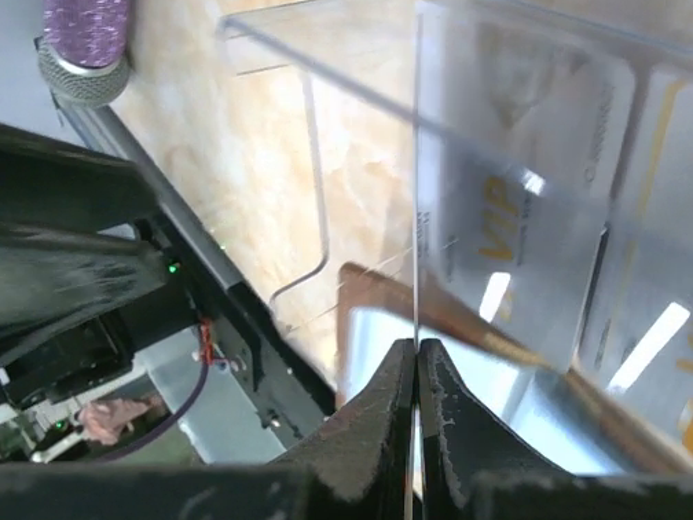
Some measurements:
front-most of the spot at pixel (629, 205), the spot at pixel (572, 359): the spot at pixel (629, 205)
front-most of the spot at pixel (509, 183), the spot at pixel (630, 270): the spot at pixel (630, 270)
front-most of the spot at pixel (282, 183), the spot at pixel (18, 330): the spot at pixel (18, 330)
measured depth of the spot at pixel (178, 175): 43.7 centimeters
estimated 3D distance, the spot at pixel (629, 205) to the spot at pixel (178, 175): 36.1 centimeters
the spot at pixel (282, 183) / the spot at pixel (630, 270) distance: 19.6 centimeters
